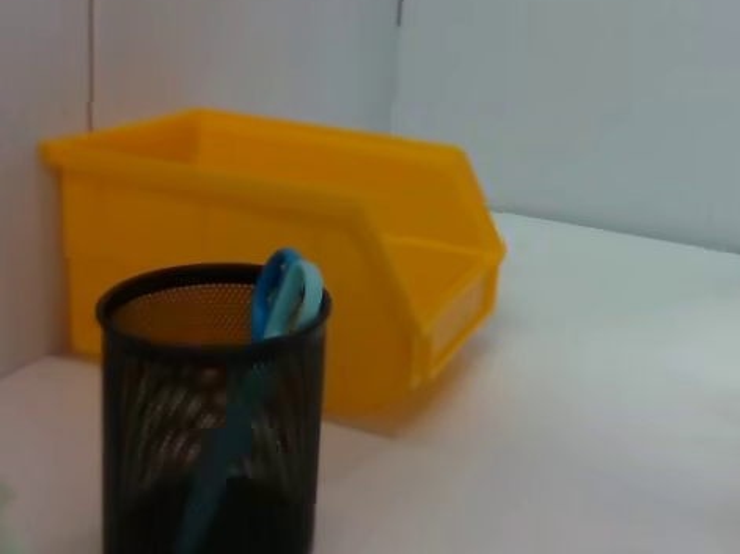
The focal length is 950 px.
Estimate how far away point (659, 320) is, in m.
0.66
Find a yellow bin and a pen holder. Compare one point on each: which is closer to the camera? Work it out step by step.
Yellow bin: pixel (197, 185), depth ≈ 47.6 cm
Pen holder: pixel (179, 349), depth ≈ 31.8 cm
Compare the depths: 31.8 < 47.6
Closer to the camera: pen holder
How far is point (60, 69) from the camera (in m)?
0.51
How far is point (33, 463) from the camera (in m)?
0.43
